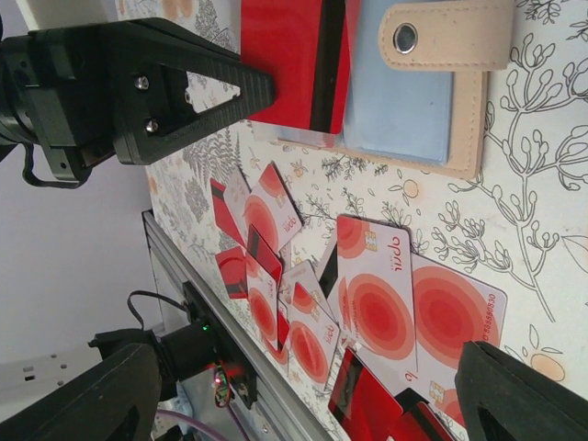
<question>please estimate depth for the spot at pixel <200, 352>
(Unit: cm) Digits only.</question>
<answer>48.8</answer>
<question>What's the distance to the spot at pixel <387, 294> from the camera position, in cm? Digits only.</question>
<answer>22.0</answer>
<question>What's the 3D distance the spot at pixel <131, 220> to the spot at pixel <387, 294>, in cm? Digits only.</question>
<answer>61.3</answer>
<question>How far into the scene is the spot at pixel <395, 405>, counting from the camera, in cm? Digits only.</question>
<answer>24.3</answer>
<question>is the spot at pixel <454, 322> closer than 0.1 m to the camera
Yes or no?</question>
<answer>no</answer>
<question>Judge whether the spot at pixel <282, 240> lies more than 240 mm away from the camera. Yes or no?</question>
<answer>yes</answer>
